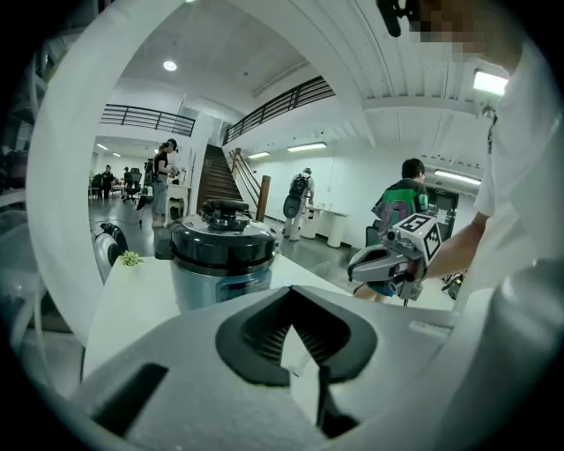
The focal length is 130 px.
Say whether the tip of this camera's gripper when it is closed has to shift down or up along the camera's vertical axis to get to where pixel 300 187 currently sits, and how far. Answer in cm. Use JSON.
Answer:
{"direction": "up", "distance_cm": 77.1}

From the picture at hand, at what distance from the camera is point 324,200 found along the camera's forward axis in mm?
3375

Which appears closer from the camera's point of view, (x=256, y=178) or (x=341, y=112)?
(x=341, y=112)

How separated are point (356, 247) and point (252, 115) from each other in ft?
17.53

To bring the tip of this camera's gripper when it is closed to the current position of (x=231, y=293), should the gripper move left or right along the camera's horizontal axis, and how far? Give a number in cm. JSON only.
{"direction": "left", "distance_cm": 10.3}

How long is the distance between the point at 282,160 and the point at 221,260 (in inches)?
188.24

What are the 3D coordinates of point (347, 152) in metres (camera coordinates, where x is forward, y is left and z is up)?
(2.896, -1.525, 1.758)

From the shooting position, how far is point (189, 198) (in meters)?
2.14

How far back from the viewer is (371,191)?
2578 mm

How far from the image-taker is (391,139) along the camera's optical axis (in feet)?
7.02

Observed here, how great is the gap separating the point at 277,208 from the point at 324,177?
1.94 m

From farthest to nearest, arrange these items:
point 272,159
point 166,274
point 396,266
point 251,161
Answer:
point 251,161 → point 272,159 → point 166,274 → point 396,266

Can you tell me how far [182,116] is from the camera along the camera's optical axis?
12.443 ft

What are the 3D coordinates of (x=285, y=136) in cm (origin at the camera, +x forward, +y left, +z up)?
(336.1, 2.6, 247.9)

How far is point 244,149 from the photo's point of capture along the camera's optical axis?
4.83 m

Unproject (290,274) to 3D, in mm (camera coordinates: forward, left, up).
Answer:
(600, -21, -239)

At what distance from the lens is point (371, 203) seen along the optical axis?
2.59 m

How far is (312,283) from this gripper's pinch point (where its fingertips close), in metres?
0.51

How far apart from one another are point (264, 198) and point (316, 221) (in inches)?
53.99

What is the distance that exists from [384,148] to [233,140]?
16.184ft

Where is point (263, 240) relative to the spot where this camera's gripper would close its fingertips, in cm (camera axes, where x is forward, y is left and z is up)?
(15.1, 5.2, 1.9)

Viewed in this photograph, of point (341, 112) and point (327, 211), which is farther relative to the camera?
point (327, 211)

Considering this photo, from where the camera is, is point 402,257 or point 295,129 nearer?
point 402,257

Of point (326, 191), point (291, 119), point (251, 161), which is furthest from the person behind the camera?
point (251, 161)

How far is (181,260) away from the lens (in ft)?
0.64

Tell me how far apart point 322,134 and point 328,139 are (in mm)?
288

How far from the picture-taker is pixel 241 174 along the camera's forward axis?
13.969 ft
